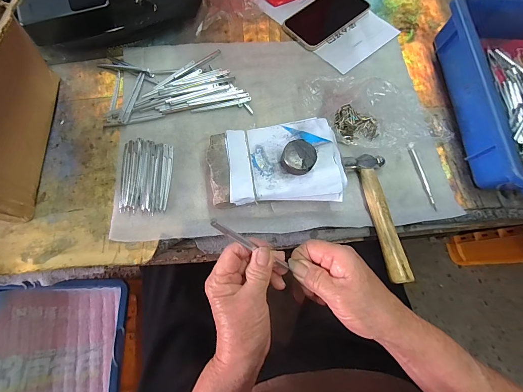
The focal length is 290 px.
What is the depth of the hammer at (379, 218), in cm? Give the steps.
Edge pixels: (361, 155), (413, 281)
Real span across the line of sight ≈ 17.1 cm
Span in pixels = sqrt((413 - 361)^2 + (281 - 155)^2) = 136 px
Depth = focal length * real span / span in pixels = 290 * 17.1 / 136 = 36.5 cm
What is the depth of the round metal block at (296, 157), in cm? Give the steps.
Edge pixels: (280, 157), (317, 157)
Real span across the line of sight ≈ 4.4 cm
Span in pixels = 317 - 280 = 37 px
Depth = focal length * real span / span in pixels = 290 * 4.4 / 37 = 34.5 cm
